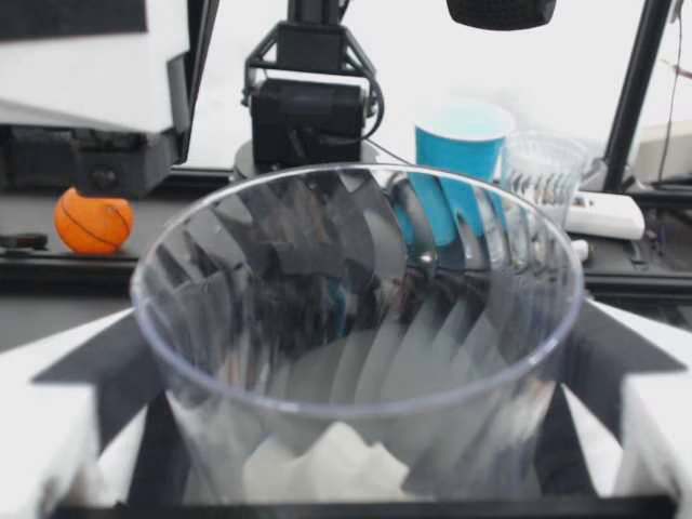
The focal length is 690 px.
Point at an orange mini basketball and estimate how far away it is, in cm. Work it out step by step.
Location: (94, 220)
Endpoints: (54, 216), (132, 233)
Apparent size = sqrt((132 - 54)^2 + (233 - 216)^2) = 80 px
Real size ≈ 6.4 cm
Depth = focal length * real size / apparent size = 690 * 6.4 / 80 = 55.2 cm
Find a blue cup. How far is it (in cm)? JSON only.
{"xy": [461, 150], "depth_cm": 59.4}
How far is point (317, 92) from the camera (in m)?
0.512
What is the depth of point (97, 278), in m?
0.564
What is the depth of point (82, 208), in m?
0.570
